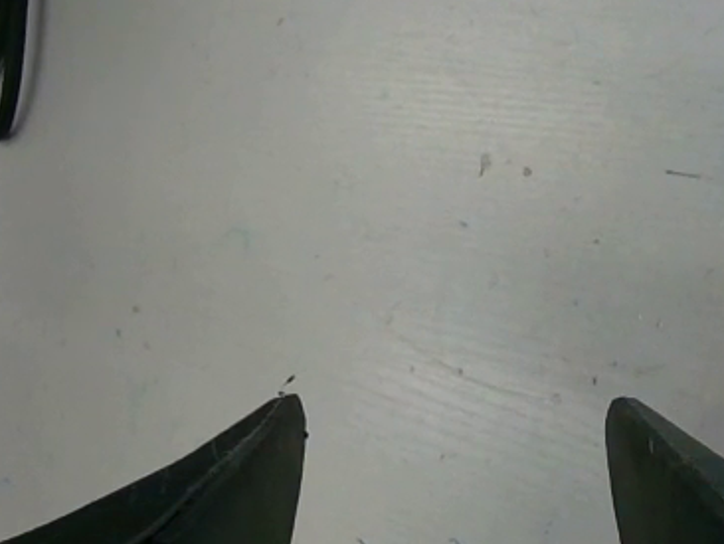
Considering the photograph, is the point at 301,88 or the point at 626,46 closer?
the point at 626,46

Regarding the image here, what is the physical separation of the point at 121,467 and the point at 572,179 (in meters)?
0.24

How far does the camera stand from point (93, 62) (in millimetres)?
359

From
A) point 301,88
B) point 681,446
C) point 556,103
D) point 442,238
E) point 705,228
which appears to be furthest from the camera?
point 301,88

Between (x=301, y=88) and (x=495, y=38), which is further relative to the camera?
(x=301, y=88)

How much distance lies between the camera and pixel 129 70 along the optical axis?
0.35 meters

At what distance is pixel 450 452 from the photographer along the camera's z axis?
260mm

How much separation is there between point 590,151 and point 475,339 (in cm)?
7.1

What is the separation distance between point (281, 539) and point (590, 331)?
0.438ft

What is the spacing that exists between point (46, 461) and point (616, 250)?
0.947 ft

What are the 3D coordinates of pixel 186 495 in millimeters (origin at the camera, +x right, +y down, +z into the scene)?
(-21, 27, 97)

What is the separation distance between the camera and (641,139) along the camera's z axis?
225 mm

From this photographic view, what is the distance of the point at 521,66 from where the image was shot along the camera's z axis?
0.809 ft

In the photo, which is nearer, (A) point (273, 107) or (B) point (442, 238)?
(B) point (442, 238)

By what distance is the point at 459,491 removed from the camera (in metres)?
0.26

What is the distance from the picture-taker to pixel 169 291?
334mm

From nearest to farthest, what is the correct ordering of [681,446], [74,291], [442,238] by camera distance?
[681,446]
[442,238]
[74,291]

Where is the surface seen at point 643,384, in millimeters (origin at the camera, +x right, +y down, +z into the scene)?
(84, 34, 224)

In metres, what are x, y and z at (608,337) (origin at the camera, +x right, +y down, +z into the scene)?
(0.075, 0.020, 0.230)

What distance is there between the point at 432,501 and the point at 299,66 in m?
0.17

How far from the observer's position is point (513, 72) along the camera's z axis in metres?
0.25

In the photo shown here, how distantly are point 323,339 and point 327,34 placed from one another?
11.0cm

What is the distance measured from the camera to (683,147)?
8.57 inches
